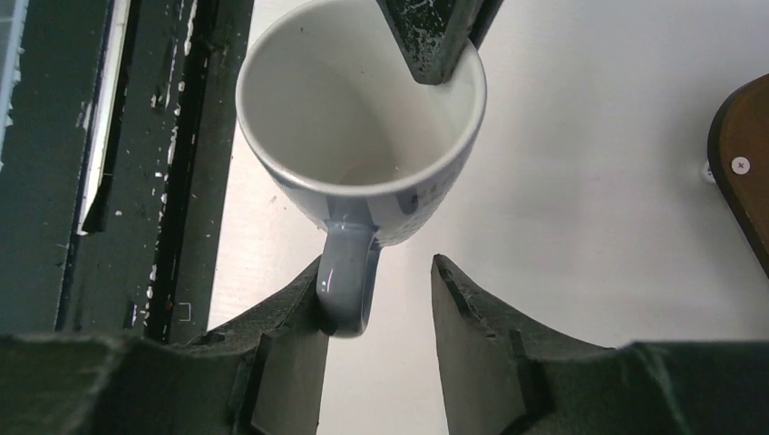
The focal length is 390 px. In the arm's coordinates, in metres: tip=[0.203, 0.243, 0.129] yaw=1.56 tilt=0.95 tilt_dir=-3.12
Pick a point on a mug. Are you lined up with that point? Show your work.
Mug: pixel (359, 135)
Spot straight below the gripper: (383, 261)
Offset right in the picture: about -0.011 m
Offset up in the picture: about 0.050 m
Picture right, in the arm's axes = (cos(yaw), sin(yaw)) = (cos(1.56), sin(1.56)) = (0.011, 1.000)
Picture up, in the arm's axes = (-sin(yaw), cos(yaw)) = (-1.000, 0.011)
Move = offset right * picture right + offset up * picture up = -0.011 * (0.011, 1.000) + 0.050 * (-1.000, 0.011) = (-0.050, -0.010) m
New position = tip + move = (0.203, 0.243) + (-0.050, -0.010) = (0.153, 0.233) m
Distance to move = sqrt((-0.050)^2 + (-0.010)^2) = 0.051 m
Lined up (within 0.02 m)? 0.051 >= 0.02, so no
